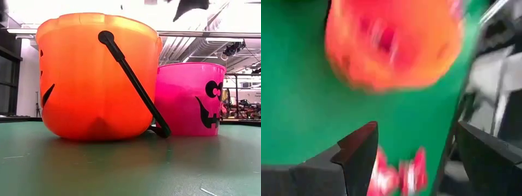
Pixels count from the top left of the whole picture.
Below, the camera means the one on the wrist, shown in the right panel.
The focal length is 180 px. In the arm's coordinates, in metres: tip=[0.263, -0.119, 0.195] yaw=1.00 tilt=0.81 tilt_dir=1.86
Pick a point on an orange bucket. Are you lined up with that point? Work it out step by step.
Orange bucket: at (391, 43)
Going straight down, the gripper lands at: (336, 137)
Error right in the picture ≈ 0.069 m
Error up in the picture ≈ 0.159 m
Picture right, in the arm's axes = (cos(yaw), sin(yaw)) = (cos(1.00), sin(1.00)) = (0.540, 0.841)
Picture up, in the arm's axes = (-sin(yaw), cos(yaw)) = (-0.841, 0.540)
Move = error right · picture right + error up · picture up = 0.069 · (0.540, 0.841) + 0.159 · (-0.841, 0.540) = (-0.096, 0.144) m
Goal = tip + move = (0.263, -0.119) + (-0.096, 0.144) = (0.167, 0.025) m
Length of the move = √((-0.096)² + 0.144²) = 0.173 m
Lined up (within 0.02 m)? 0.173 ≥ 0.02, so no
